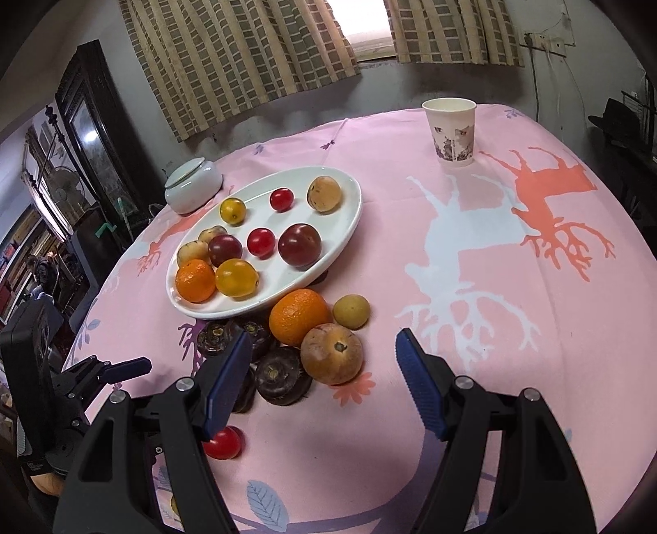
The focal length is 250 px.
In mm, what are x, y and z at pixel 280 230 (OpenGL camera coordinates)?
(-55, 46, -303)

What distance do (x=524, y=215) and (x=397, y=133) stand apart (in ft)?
0.956

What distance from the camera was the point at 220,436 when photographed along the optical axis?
135mm

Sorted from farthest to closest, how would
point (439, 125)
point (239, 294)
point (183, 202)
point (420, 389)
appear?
point (183, 202)
point (439, 125)
point (239, 294)
point (420, 389)

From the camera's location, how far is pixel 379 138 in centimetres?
40.1

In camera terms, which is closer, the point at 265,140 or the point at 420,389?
the point at 420,389

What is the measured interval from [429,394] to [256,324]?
151mm

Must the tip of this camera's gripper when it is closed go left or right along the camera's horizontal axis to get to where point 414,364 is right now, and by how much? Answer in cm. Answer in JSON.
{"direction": "right", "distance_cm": 3.5}

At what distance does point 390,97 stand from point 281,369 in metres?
1.015

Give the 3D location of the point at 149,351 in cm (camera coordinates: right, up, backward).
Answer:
(-21.6, -10.2, -24.2)

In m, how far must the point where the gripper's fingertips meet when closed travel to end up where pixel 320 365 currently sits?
0.030

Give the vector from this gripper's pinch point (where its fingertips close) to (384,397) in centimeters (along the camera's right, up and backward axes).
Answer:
(3.7, -4.7, -1.6)

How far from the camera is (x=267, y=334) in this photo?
18.8 centimetres

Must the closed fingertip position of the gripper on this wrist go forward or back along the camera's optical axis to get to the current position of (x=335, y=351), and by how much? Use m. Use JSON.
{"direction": "forward", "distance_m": 0.022}

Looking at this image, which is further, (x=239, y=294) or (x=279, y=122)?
(x=279, y=122)

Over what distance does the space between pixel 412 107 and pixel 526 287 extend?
0.946m

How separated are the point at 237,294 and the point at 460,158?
312 mm

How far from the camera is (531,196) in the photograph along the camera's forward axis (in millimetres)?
196

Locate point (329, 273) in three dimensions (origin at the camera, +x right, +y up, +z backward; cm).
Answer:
(0.4, -0.5, -23.5)

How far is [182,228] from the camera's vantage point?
0.432 meters

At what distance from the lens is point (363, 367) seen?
0.165 metres

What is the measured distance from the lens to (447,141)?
0.860ft

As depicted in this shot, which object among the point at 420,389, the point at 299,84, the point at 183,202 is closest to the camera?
the point at 420,389

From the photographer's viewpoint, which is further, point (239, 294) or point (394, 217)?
point (394, 217)

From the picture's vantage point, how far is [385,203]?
27.8 centimetres

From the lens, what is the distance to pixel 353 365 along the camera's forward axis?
0.495 ft

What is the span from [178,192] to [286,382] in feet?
1.519
